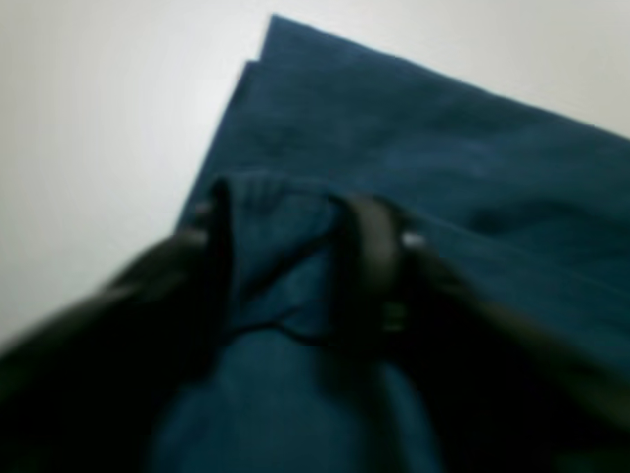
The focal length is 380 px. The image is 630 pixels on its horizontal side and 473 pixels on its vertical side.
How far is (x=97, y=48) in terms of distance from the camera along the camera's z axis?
12.9cm

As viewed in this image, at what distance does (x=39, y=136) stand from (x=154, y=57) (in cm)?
4.8

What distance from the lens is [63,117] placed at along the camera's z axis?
12.3cm

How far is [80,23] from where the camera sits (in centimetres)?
13.0

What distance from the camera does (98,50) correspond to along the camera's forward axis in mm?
129

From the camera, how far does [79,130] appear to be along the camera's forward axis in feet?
0.403

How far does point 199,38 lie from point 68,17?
47 mm

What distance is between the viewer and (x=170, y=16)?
0.448ft

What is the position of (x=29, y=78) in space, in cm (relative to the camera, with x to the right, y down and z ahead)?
(-9.8, -5.4, 12.3)

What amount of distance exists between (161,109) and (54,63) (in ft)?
0.132

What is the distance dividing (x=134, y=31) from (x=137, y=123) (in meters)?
0.036

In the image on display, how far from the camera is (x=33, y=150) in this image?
119mm

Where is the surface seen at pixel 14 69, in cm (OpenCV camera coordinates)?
(-10.3, -5.8, 12.3)

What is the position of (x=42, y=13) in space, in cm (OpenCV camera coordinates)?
(-9.7, -8.0, 12.9)

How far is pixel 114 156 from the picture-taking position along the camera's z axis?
0.405 ft

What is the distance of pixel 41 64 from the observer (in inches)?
4.92
